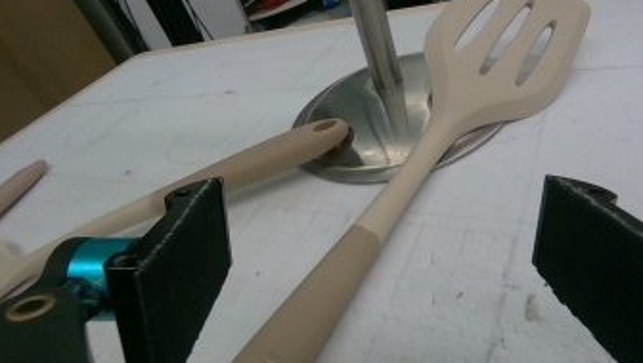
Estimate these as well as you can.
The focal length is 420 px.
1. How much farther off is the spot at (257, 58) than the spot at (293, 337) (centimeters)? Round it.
around 30 cm
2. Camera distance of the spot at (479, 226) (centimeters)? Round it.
around 18 cm
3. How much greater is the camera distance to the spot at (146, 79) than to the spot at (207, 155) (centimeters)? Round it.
around 22 cm
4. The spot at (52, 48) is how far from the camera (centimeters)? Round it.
around 176 cm
